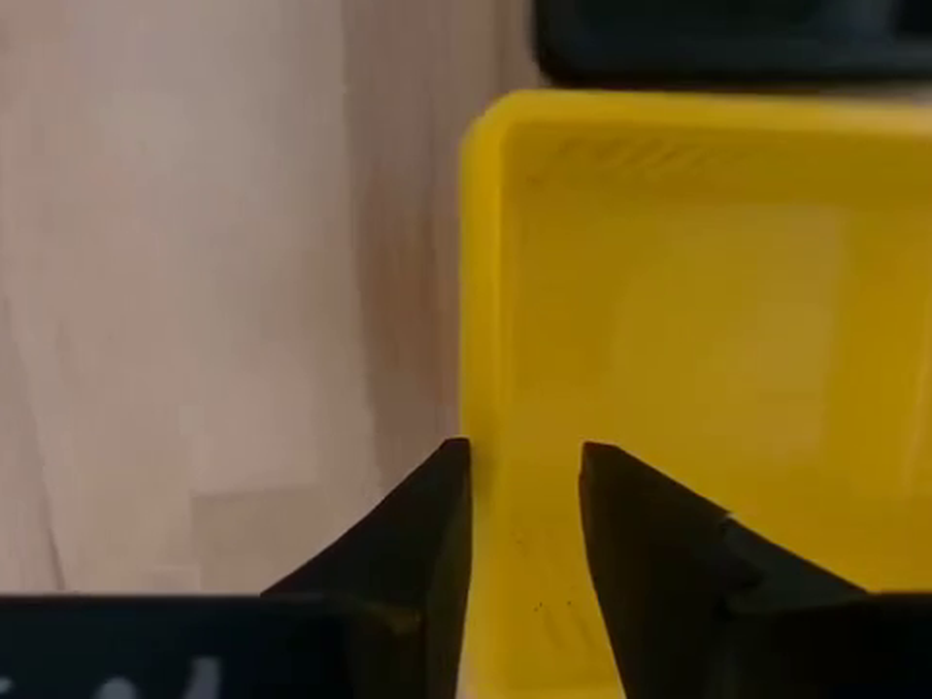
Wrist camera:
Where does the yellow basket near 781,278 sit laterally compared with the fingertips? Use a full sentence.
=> The lateral move that lines the hand up with the yellow basket near 781,278 is 8.4 cm to the right.
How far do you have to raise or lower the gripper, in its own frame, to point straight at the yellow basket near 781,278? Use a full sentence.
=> The gripper's vertical error to the yellow basket near 781,278, expressed in its own frame, is 0.9 cm up.
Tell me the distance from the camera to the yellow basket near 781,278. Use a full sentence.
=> The distance from the camera to the yellow basket near 781,278 is 19.4 cm.
